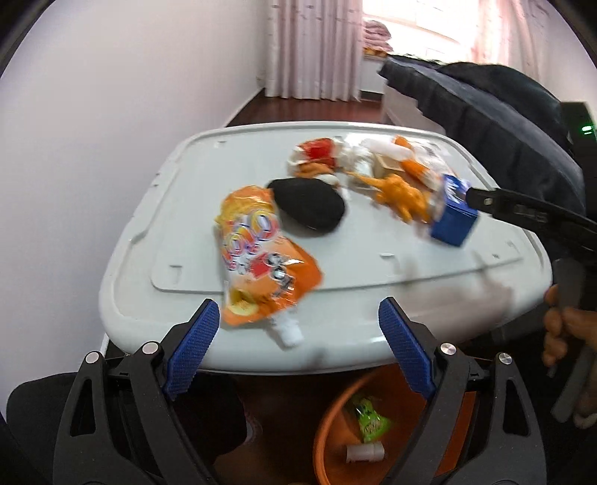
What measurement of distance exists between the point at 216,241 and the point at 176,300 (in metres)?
0.080

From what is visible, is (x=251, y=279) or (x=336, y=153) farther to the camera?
(x=336, y=153)

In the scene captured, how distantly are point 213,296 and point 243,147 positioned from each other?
0.958ft

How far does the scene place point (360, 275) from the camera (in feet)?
0.705

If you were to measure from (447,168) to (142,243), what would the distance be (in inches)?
18.22

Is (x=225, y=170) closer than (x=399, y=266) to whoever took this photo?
No

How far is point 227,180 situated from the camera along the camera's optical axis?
0.320 m

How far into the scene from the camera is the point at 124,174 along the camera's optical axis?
1.524 ft

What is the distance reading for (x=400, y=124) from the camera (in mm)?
1043

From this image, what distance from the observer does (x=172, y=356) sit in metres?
0.067

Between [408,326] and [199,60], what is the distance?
1114mm

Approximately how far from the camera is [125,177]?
47.3 cm

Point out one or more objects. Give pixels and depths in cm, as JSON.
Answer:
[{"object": "white plastic lid", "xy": [187, 209], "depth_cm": 27.8}, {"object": "orange bucket", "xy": [328, 429], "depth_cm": 18.9}, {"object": "green wrapper", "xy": [369, 414], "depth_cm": 33.4}, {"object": "red wrapper", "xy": [317, 153], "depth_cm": 32.1}, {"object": "orange toy dinosaur", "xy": [399, 194], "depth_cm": 26.4}, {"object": "orange drink pouch", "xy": [261, 261], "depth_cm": 17.5}]

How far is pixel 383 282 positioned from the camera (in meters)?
0.208

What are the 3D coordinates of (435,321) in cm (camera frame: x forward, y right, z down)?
(17.7, 12.6, 7.4)

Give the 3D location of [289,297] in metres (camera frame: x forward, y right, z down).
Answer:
(0.164, -0.008, 0.040)

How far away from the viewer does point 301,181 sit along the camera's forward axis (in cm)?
24.2

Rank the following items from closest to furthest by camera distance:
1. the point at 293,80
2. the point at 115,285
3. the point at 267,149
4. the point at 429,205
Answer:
1. the point at 115,285
2. the point at 429,205
3. the point at 267,149
4. the point at 293,80
